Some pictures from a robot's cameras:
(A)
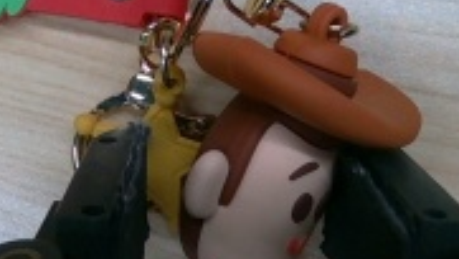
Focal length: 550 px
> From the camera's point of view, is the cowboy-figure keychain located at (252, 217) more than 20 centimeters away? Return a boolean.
false
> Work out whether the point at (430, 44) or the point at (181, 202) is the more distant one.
point at (430, 44)
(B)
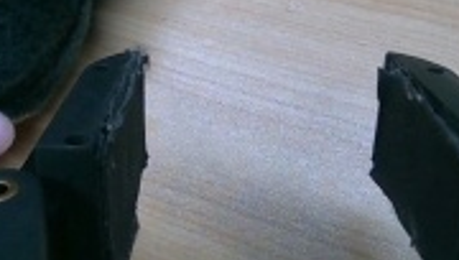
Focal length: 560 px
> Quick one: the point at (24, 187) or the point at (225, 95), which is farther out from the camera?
point at (225, 95)
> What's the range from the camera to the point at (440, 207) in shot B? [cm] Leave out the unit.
8.2
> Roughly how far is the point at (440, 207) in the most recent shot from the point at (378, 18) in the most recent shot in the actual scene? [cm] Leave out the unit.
8.0
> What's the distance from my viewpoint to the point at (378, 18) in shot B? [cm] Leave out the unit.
14.9
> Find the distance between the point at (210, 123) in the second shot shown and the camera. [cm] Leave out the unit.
14.1
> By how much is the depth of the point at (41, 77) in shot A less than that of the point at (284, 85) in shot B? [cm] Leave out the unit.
3.4
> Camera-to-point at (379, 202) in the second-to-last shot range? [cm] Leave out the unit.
7.6
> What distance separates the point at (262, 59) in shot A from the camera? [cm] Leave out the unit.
7.5
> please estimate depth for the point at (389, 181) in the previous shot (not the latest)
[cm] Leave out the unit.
7.7
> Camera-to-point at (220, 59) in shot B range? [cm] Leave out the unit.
14.9
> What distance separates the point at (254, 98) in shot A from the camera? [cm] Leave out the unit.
7.9
